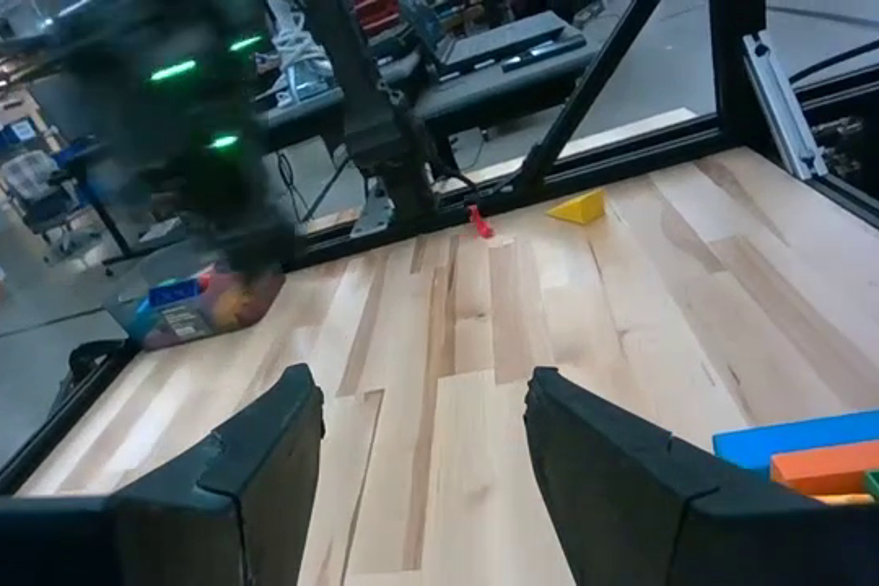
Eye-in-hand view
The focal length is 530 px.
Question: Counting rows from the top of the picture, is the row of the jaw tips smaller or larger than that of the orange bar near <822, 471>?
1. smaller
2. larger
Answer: 1. smaller

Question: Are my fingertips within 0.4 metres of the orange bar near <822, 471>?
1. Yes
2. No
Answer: 1. Yes

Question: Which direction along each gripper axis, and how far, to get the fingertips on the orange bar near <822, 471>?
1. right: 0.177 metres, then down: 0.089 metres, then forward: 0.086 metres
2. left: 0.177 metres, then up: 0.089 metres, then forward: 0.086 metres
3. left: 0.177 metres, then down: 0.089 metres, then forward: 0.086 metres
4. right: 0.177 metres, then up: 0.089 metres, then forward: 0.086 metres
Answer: 1. right: 0.177 metres, then down: 0.089 metres, then forward: 0.086 metres

